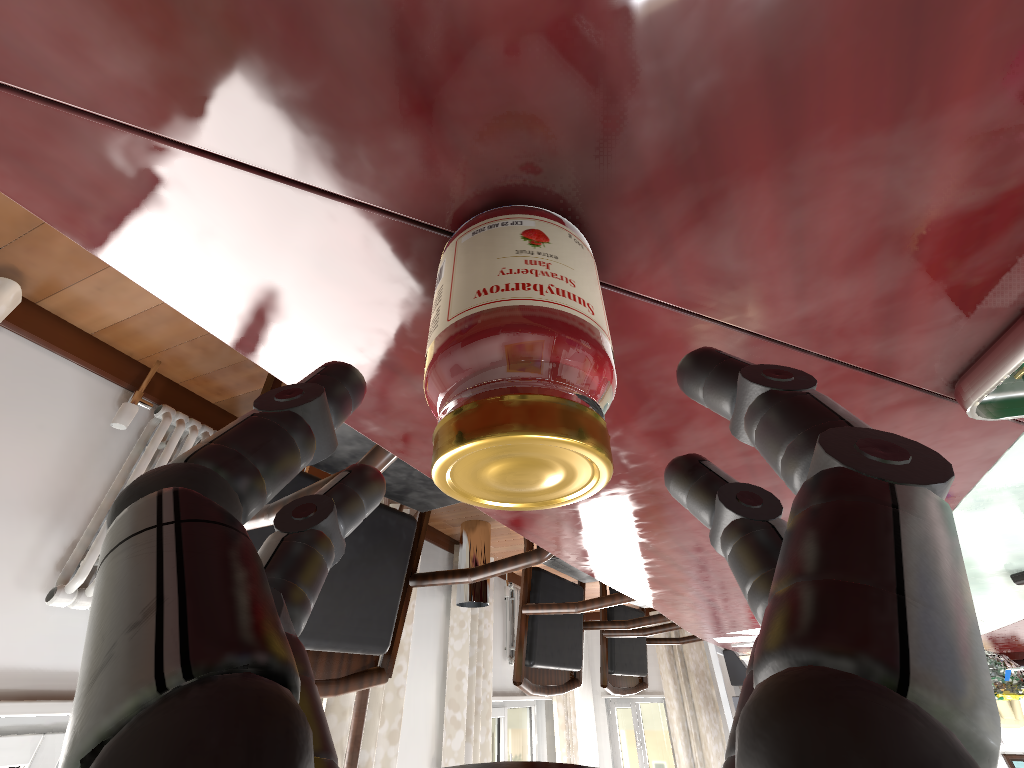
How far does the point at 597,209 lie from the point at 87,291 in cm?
159.6

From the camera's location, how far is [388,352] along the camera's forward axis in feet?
0.82

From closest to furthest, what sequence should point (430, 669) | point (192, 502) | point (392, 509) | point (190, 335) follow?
1. point (192, 502)
2. point (392, 509)
3. point (190, 335)
4. point (430, 669)

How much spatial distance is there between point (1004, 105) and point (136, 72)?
0.959ft

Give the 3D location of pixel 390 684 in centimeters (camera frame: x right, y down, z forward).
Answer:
(-58.5, 144.7, 204.0)

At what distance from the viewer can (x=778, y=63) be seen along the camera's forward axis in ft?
0.45

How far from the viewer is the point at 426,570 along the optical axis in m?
2.69

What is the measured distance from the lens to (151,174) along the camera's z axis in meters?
0.16

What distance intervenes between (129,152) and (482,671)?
334.0 centimetres

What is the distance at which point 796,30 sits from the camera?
13.0 centimetres

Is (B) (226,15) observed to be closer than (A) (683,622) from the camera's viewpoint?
Yes

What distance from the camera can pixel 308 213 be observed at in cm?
17.7

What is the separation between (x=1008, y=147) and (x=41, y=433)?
5.973 feet

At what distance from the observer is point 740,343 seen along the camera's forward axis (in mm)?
246

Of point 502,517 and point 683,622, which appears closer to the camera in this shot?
point 502,517

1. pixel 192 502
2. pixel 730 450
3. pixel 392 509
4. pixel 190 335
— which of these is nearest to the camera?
pixel 192 502

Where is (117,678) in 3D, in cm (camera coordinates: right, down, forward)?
(-3.8, 2.8, 4.1)

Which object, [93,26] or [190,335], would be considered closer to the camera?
[93,26]

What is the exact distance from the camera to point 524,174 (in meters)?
0.17

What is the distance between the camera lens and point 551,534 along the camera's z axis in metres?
0.53

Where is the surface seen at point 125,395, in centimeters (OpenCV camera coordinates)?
(-126.4, 3.8, 138.5)

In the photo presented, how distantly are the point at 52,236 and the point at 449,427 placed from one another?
58.71 inches

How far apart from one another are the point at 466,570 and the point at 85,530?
111.1cm
